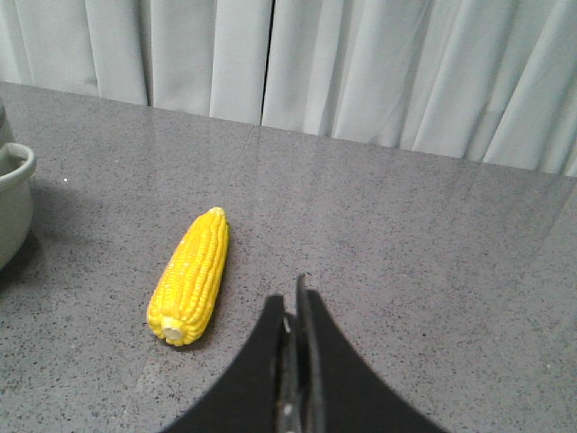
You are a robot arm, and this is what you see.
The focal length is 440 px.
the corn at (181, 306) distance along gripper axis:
207 millimeters
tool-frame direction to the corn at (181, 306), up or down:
down
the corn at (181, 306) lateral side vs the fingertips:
left
